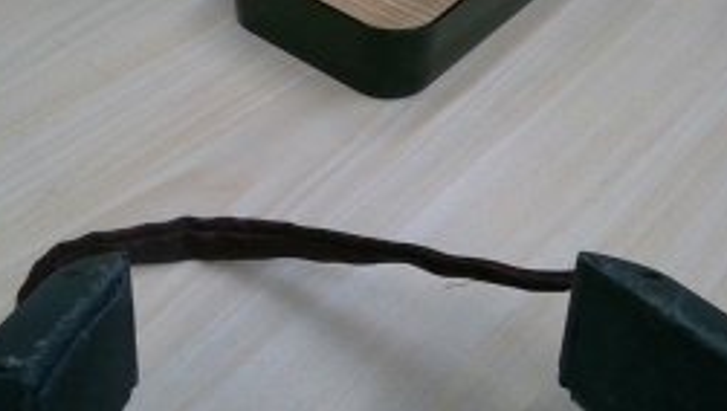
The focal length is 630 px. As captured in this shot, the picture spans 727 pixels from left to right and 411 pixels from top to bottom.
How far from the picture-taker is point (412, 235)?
0.203 metres

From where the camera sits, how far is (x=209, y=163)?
21.9cm

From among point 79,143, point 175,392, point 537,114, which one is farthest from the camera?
point 537,114

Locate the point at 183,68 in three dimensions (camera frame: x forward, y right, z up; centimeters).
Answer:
(25.1, -7.3, 5.6)

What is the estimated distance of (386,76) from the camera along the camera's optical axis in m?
0.237

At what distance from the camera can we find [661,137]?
0.784ft

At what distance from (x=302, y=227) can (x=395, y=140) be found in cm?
5.7

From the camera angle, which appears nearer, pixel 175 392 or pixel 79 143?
pixel 175 392

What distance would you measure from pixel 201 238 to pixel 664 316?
14.0 centimetres

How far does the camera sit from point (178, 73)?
249 mm

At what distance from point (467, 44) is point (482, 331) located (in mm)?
126

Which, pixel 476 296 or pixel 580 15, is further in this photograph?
pixel 580 15

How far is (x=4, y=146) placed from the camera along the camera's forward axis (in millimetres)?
219

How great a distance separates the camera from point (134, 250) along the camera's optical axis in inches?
7.38

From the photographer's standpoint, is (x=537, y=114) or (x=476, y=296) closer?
(x=476, y=296)

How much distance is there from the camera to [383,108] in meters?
0.241

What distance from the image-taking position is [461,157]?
0.227 m

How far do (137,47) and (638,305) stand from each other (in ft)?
0.761

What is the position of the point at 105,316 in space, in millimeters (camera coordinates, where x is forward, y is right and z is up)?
(82, -36, -15)

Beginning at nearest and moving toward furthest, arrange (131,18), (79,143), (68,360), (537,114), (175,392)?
(68,360) < (175,392) < (79,143) < (537,114) < (131,18)

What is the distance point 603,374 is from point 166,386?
0.117 meters

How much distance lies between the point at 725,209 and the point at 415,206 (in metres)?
0.101

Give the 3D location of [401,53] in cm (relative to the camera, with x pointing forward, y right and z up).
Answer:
(23.0, 1.3, 5.4)
